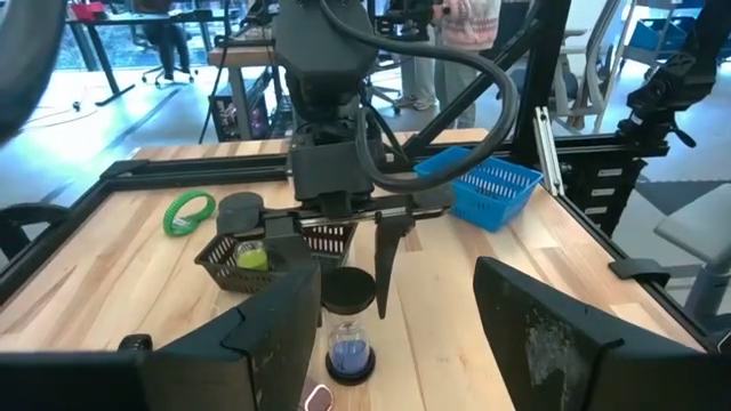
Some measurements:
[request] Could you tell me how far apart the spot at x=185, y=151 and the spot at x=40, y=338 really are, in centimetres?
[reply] Around 44.2 cm, point to point.
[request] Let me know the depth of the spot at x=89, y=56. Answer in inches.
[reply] Depth: 166.3 in.
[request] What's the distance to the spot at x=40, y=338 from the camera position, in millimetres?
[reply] Looks like 375 mm.
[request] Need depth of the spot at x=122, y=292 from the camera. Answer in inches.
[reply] Looks like 16.8 in.
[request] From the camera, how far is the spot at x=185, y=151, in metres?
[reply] I'd estimate 0.739 m.
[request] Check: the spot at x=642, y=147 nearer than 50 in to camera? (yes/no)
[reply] Yes
